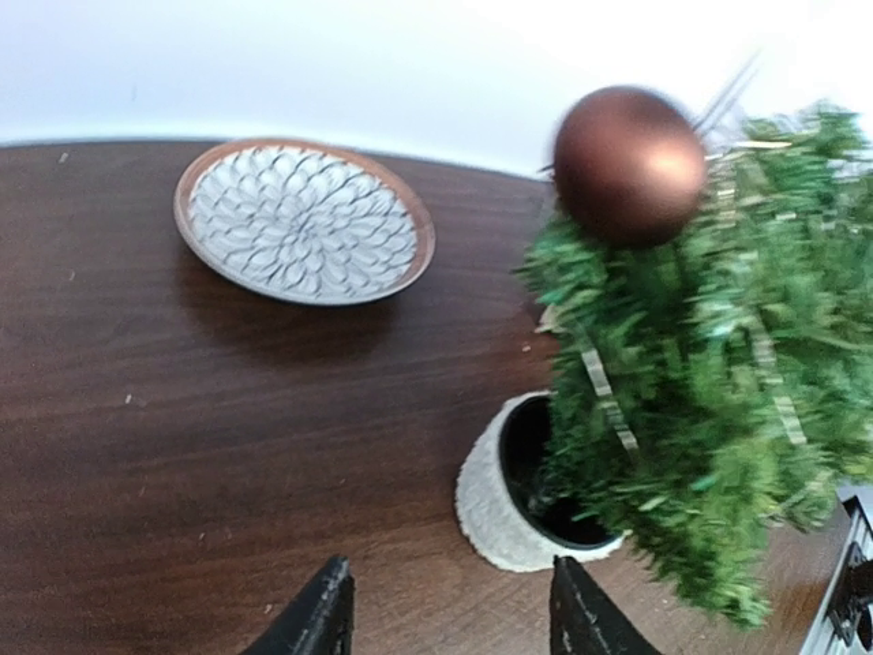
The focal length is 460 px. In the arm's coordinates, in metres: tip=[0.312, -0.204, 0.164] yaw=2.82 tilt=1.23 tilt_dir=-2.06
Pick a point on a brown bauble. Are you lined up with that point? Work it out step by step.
Brown bauble: at (629, 153)
Where the gripper would land if it went straight down: (328, 637)
Error right in the picture ≈ 0.013 m
Error up in the picture ≈ 0.078 m
Picture right, in the arm's axes = (cos(yaw), sin(yaw)) = (cos(2.82), sin(2.82)) = (-0.949, 0.316)
Picture up, in the arm's axes = (-sin(yaw), cos(yaw)) = (-0.316, -0.949)
Move = error right * picture right + error up * picture up = 0.013 * (-0.949, 0.316) + 0.078 * (-0.316, -0.949) = (-0.037, -0.070) m
Goal = tip + move = (0.312, -0.204) + (-0.037, -0.070) = (0.275, -0.274) m
Distance to move = sqrt((-0.037)^2 + (-0.070)^2) = 0.079 m
Lined up (within 0.02 m)? 0.079 >= 0.02, so no
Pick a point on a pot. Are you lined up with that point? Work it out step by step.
Pot: at (520, 542)
Where the gripper would land if it went straight down: (328, 637)
Error right in the picture ≈ 0.084 m
Error up in the picture ≈ 0.053 m
Picture right, in the arm's axes = (cos(yaw), sin(yaw)) = (cos(2.82), sin(2.82)) = (-0.949, 0.316)
Picture up, in the arm's axes = (-sin(yaw), cos(yaw)) = (-0.316, -0.949)
Move = error right * picture right + error up * picture up = 0.084 * (-0.949, 0.316) + 0.053 * (-0.316, -0.949) = (-0.096, -0.024) m
Goal = tip + move = (0.312, -0.204) + (-0.096, -0.024) = (0.216, -0.228) m
Distance to move = sqrt((-0.096)^2 + (-0.024)^2) = 0.099 m
Lined up (within 0.02 m)? 0.099 >= 0.02, so no
